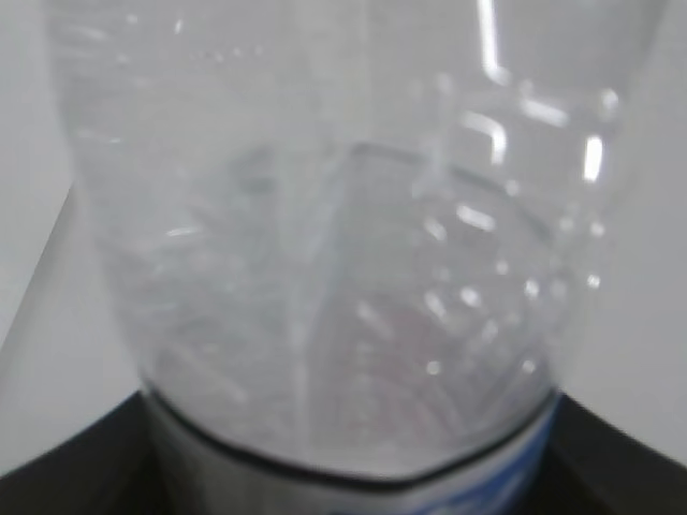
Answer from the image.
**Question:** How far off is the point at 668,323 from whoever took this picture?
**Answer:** 19 cm.

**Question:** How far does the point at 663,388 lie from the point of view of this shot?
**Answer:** 18 cm.

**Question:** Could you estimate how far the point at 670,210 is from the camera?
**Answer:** 21 cm.

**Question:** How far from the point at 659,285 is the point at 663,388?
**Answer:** 4 cm.

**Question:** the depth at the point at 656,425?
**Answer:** 17 cm.

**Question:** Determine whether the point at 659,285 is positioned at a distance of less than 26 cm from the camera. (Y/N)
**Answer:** Y.

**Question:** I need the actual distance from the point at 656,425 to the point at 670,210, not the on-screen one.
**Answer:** 9 cm.

